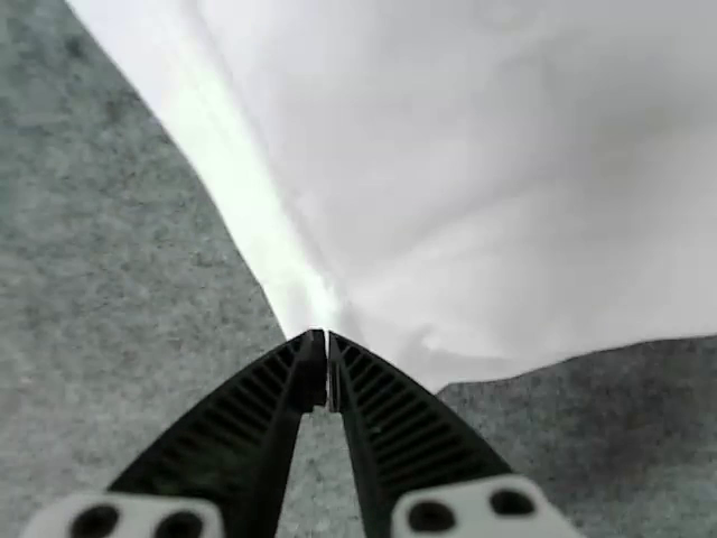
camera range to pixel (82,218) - 0.14 m
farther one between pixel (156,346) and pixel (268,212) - pixel (156,346)
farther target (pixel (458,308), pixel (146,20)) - pixel (458,308)
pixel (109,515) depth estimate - 0.07 m
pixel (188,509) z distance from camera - 0.07 m
